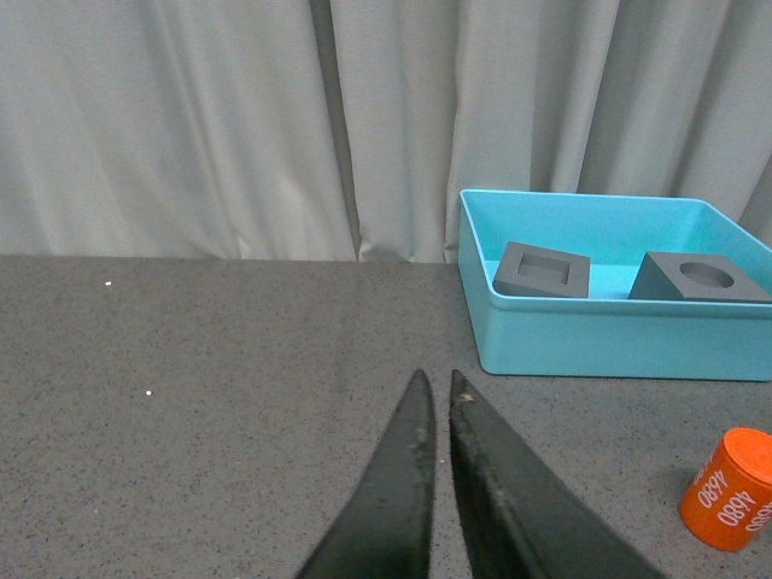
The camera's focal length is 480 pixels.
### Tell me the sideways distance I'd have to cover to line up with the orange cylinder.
0.224 m to the right

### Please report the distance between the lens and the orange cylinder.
0.328 m

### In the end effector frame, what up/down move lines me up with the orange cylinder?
0.222 m down

